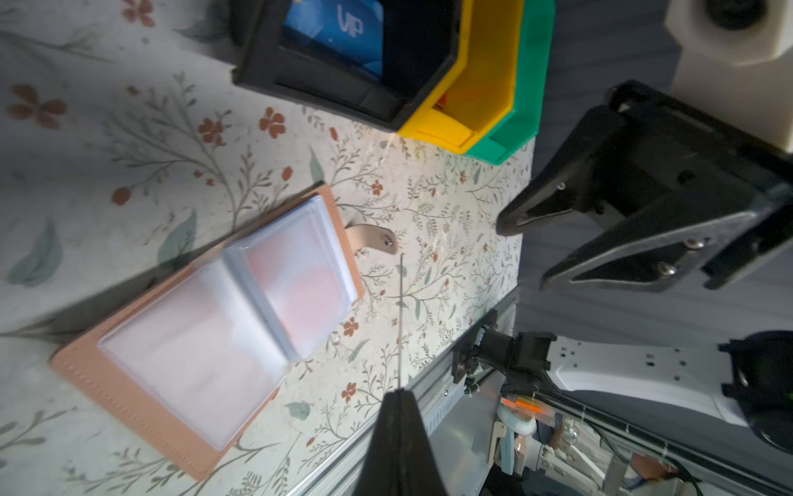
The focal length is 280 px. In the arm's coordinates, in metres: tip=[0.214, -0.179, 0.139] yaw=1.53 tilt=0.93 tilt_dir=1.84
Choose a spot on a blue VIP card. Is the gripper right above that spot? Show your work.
Blue VIP card: at (343, 25)
Spot straight below the gripper: (236, 312)
Gap right in the picture: about 0.075 m
Gap up in the picture: about 0.162 m
Picture right, in the arm's axes = (cos(yaw), sin(yaw)) = (cos(1.53), sin(1.53)) = (0.041, 0.999)
Picture up, in the arm's axes = (-sin(yaw), cos(yaw)) = (-0.999, 0.041)
Move = gap right * picture right + gap up * picture up = 0.075 * (0.041, 0.999) + 0.162 * (-0.999, 0.041) = (-0.159, 0.082) m
Goal = tip + move = (0.214, -0.179) + (-0.159, 0.082) = (0.055, -0.097) m
Distance to move = sqrt((-0.159)^2 + 0.082^2) = 0.179 m
Lined up (within 0.02 m)? 0.179 >= 0.02, so no
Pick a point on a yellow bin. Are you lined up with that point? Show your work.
Yellow bin: at (480, 95)
Spot straight below the gripper: (236, 312)
Gap right in the picture: about 0.235 m
Gap up in the picture: about 0.152 m
Picture right, in the arm's axes = (cos(yaw), sin(yaw)) = (cos(1.53), sin(1.53)) = (0.041, 0.999)
Picture up, in the arm's axes = (-sin(yaw), cos(yaw)) = (-0.999, 0.041)
Move = gap right * picture right + gap up * picture up = 0.235 * (0.041, 0.999) + 0.152 * (-0.999, 0.041) = (-0.142, 0.241) m
Goal = tip + move = (0.214, -0.179) + (-0.142, 0.241) = (0.072, 0.062) m
Distance to move = sqrt((-0.142)^2 + 0.241^2) = 0.280 m
Lined up (within 0.02 m)? 0.280 >= 0.02, so no
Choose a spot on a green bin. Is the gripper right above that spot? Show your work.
Green bin: at (516, 129)
Spot straight below the gripper: (236, 312)
Gap right in the picture: about 0.357 m
Gap up in the picture: about 0.137 m
Picture right, in the arm's axes = (cos(yaw), sin(yaw)) = (cos(1.53), sin(1.53)) = (0.041, 0.999)
Picture up, in the arm's axes = (-sin(yaw), cos(yaw)) = (-0.999, 0.041)
Move = gap right * picture right + gap up * picture up = 0.357 * (0.041, 0.999) + 0.137 * (-0.999, 0.041) = (-0.122, 0.362) m
Goal = tip + move = (0.214, -0.179) + (-0.122, 0.362) = (0.092, 0.183) m
Distance to move = sqrt((-0.122)^2 + 0.362^2) = 0.382 m
Lined up (within 0.02 m)? 0.382 >= 0.02, so no
